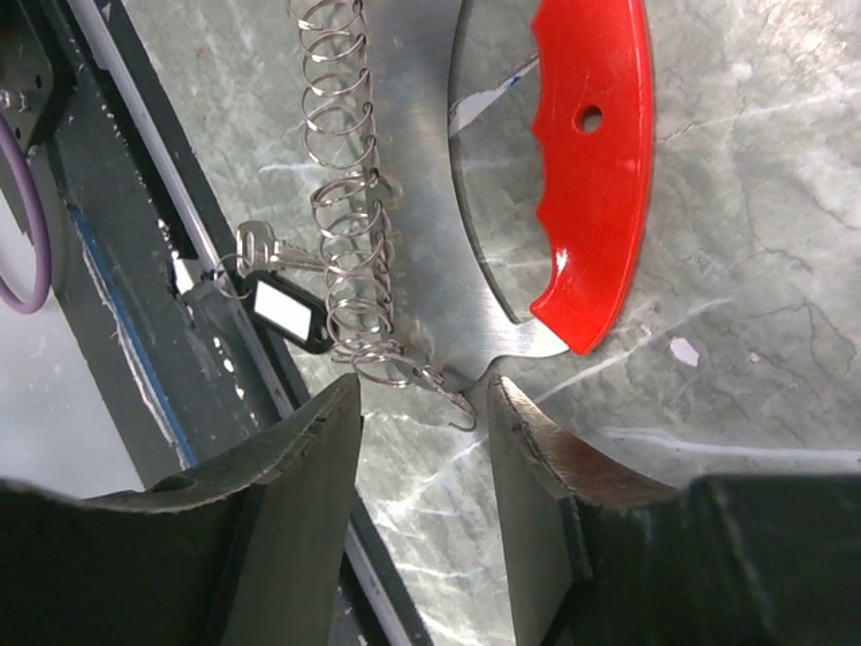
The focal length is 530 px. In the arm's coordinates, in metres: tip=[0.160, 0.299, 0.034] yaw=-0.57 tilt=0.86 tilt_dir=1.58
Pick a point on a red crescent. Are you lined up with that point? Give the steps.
Red crescent: pixel (592, 162)
Going straight down, the gripper lands at: (465, 366)
Gap right in the picture ≈ 0.040 m
Gap up in the picture ≈ 0.060 m
Picture right, in the arm's axes = (cos(yaw), sin(yaw)) = (cos(-0.57), sin(-0.57)) = (0.842, -0.540)
Picture up, in the arm's axes = (-sin(yaw), cos(yaw)) = (0.540, 0.842)
Move = gap right * picture right + gap up * picture up = 0.040 * (0.842, -0.540) + 0.060 * (0.540, 0.842) = (0.066, 0.029) m
New position = tip + move = (0.160, 0.299) + (0.066, 0.029) = (0.226, 0.328) m
Length of the move = sqrt(0.066^2 + 0.029^2) = 0.072 m
Lined up (within 0.02 m)? 0.072 >= 0.02, so no
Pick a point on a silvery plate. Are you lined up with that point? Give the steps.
Silvery plate: pixel (424, 229)
Going straight down, the gripper lands at: (465, 366)
Gap right in the picture ≈ -0.014 m
Gap up in the picture ≈ 0.043 m
Picture right, in the arm's axes = (cos(yaw), sin(yaw)) = (cos(-0.57), sin(-0.57)) = (0.842, -0.540)
Picture up, in the arm's axes = (-sin(yaw), cos(yaw)) = (0.540, 0.842)
Move = gap right * picture right + gap up * picture up = -0.014 * (0.842, -0.540) + 0.043 * (0.540, 0.842) = (0.011, 0.044) m
New position = tip + move = (0.160, 0.299) + (0.011, 0.044) = (0.171, 0.343) m
Length of the move = sqrt(0.011^2 + 0.044^2) = 0.045 m
Lined up (within 0.02 m)? 0.045 >= 0.02, so no
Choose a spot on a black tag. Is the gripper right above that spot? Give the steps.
Black tag: pixel (285, 311)
Going straight down, the gripper lands at: (465, 366)
Gap right in the picture ≈ -0.079 m
Gap up in the picture ≈ 0.011 m
Picture right, in the arm's axes = (cos(yaw), sin(yaw)) = (cos(-0.57), sin(-0.57)) = (0.842, -0.540)
Picture up, in the arm's axes = (-sin(yaw), cos(yaw)) = (0.540, 0.842)
Move = gap right * picture right + gap up * picture up = -0.079 * (0.842, -0.540) + 0.011 * (0.540, 0.842) = (-0.061, 0.052) m
New position = tip + move = (0.160, 0.299) + (-0.061, 0.052) = (0.099, 0.351) m
Length of the move = sqrt((-0.061)^2 + 0.052^2) = 0.080 m
Lined up (within 0.02 m)? 0.080 >= 0.02, so no
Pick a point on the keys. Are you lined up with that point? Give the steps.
Keys: pixel (263, 249)
Going straight down, the gripper lands at: (465, 366)
Gap right in the picture ≈ -0.091 m
Gap up in the picture ≈ 0.035 m
Picture right, in the arm's axes = (cos(yaw), sin(yaw)) = (cos(-0.57), sin(-0.57)) = (0.842, -0.540)
Picture up, in the arm's axes = (-sin(yaw), cos(yaw)) = (0.540, 0.842)
Move = gap right * picture right + gap up * picture up = -0.091 * (0.842, -0.540) + 0.035 * (0.540, 0.842) = (-0.058, 0.079) m
New position = tip + move = (0.160, 0.299) + (-0.058, 0.079) = (0.102, 0.378) m
Length of the move = sqrt((-0.058)^2 + 0.079^2) = 0.098 m
Lined up (within 0.02 m)? 0.098 >= 0.02, so no
